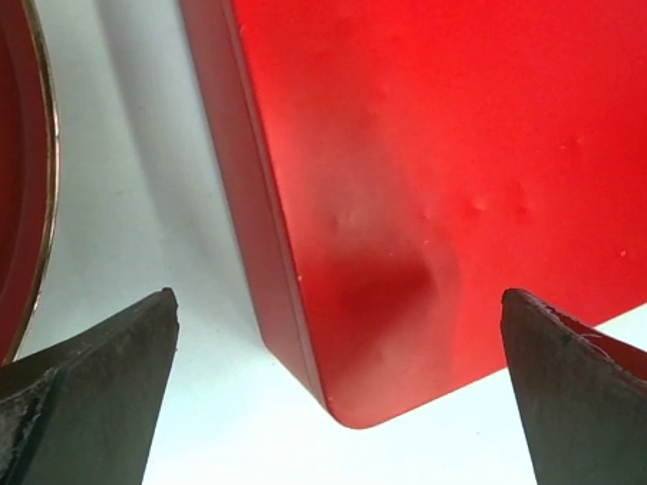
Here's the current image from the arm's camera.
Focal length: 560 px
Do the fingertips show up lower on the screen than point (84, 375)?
No.
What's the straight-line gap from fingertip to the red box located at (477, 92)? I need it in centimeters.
7.5 cm.
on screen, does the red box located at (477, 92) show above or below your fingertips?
Above.
